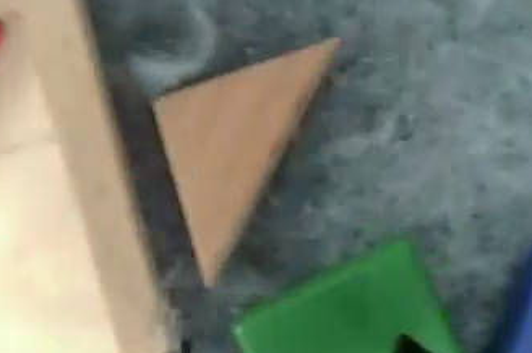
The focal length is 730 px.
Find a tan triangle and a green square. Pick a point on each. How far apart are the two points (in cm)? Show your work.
Tan triangle: pixel (227, 125), depth ~ 12.9 cm
Green square: pixel (318, 344), depth ~ 13.3 cm
Offset in the image plane ~ 4.2 cm
Depth offset = 13.3 - 12.9 = 0.4 cm
Distance = sqrt(offset in the image plane**2 + depth offset**2) = sqrt(4.2**2 + 0.4**2) = 4.2 cm
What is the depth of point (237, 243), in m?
0.140
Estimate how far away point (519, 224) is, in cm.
13.9
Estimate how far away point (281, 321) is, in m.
0.133
